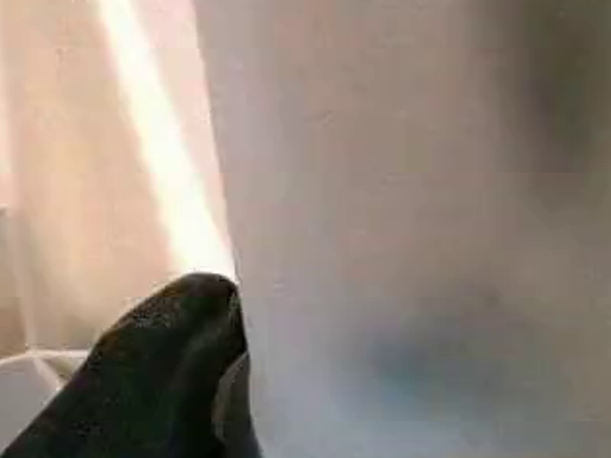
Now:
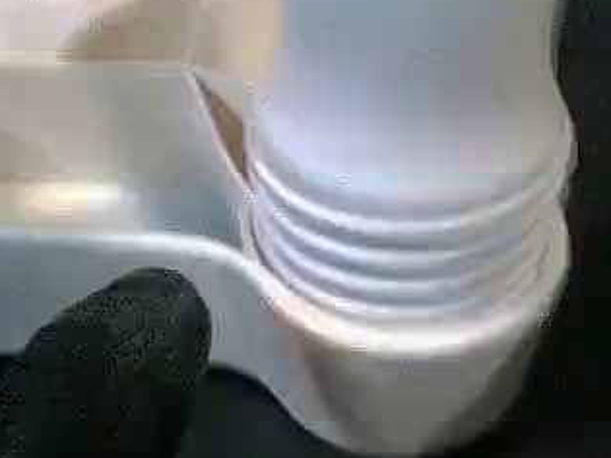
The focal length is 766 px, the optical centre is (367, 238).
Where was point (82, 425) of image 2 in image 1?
on the gripper
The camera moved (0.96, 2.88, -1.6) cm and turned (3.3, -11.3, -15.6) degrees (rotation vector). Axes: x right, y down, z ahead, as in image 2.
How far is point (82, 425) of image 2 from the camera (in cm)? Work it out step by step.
Match in image 1: it moves with the camera, so can't triangulate
Depth by eye ≈ 7.3 cm
